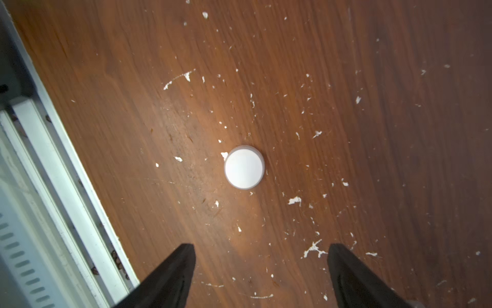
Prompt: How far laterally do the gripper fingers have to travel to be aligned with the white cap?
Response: left: 1.1 centimetres

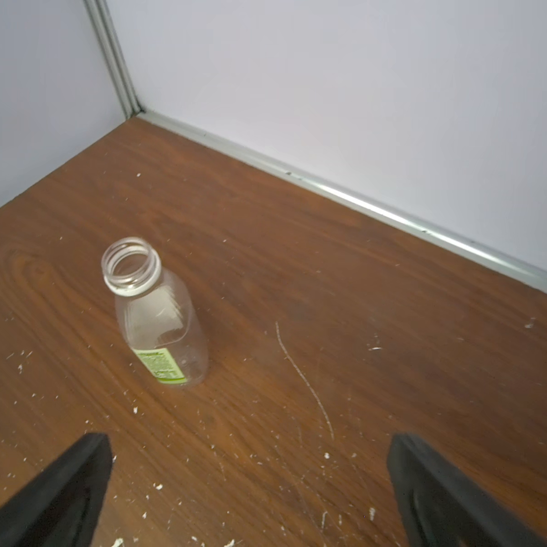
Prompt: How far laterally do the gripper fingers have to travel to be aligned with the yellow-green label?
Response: left: 7.6 centimetres

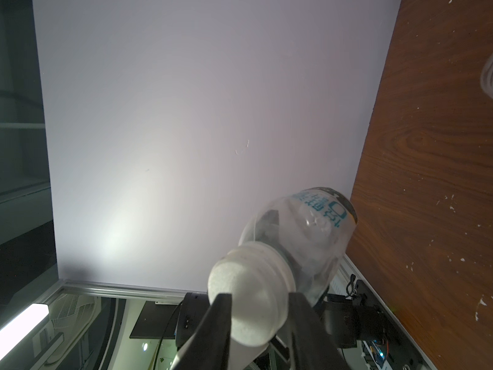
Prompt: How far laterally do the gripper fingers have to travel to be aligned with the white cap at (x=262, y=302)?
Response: right: 0.4 centimetres

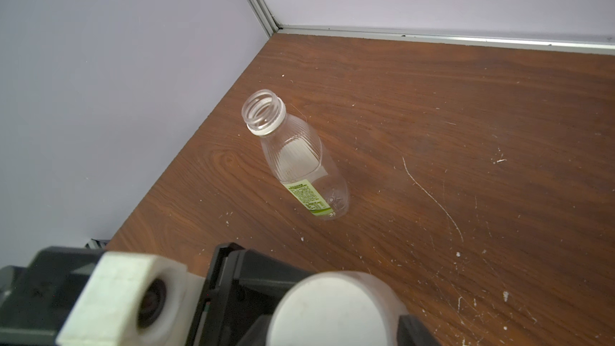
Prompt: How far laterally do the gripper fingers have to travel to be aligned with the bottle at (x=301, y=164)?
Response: left: 2.9 centimetres

